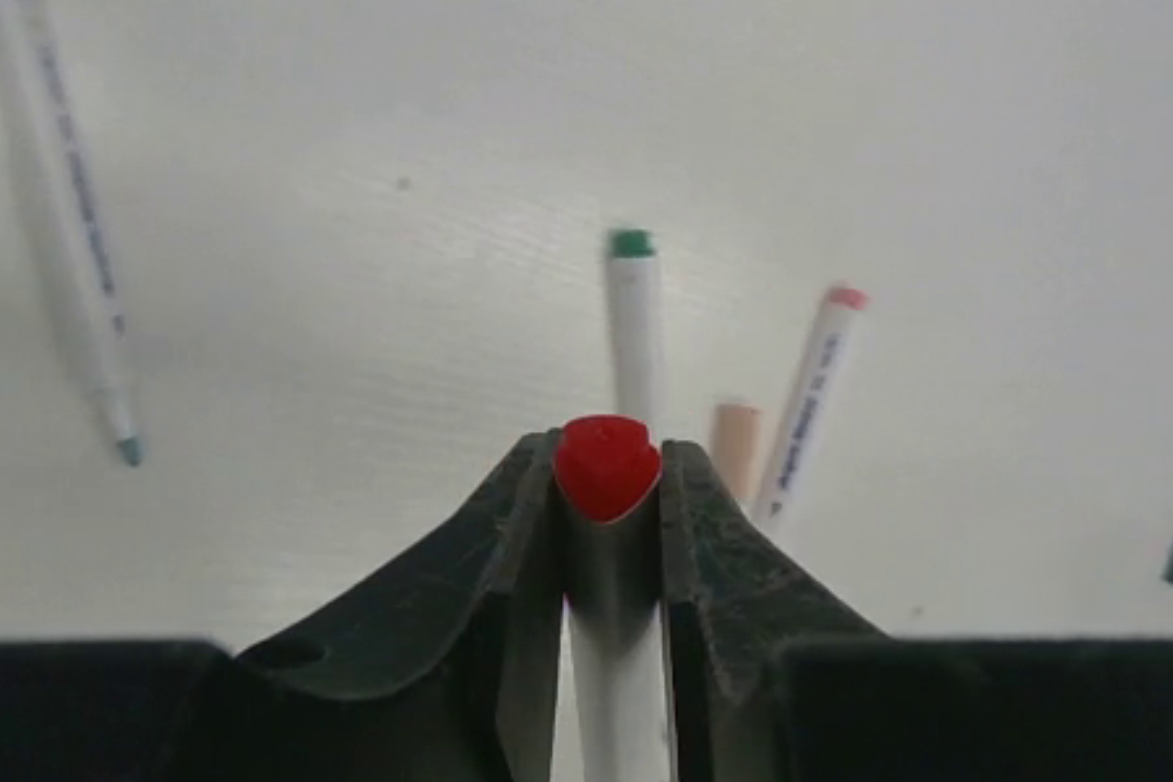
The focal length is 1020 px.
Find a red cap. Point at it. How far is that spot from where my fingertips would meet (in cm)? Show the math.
Where the fingertips would meet: pixel (613, 456), depth ≈ 14.9 cm
Red cap: pixel (608, 460), depth ≈ 12.9 cm
Forward = object depth - fingertip depth = 12.9 - 14.9 = -2.0 cm
Right of the fingertips ≈ 0.0 cm
Down from the fingertips ≈ -0.2 cm
Total distance = √(forward² + right² + down²) = √((-2.0)² + 0.0² + (-0.2)²) = 2.0 cm
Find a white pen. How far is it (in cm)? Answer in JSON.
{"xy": [48, 149], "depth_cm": 22.5}
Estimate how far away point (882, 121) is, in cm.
35.2
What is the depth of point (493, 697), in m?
0.08
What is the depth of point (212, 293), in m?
0.25
